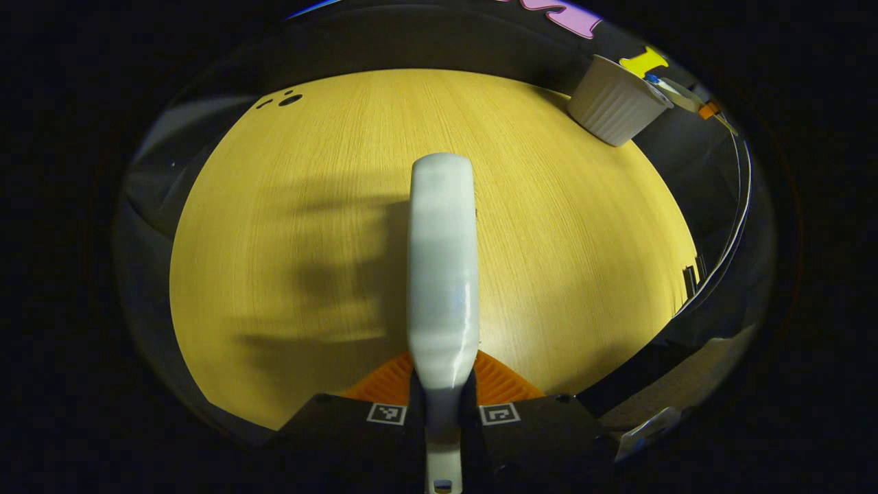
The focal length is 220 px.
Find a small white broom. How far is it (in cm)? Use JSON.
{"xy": [443, 267], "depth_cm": 10.0}
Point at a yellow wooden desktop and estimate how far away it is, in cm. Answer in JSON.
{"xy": [562, 226], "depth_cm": 22.2}
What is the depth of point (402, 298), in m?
0.177
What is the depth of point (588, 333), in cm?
19.2
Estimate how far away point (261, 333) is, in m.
0.147
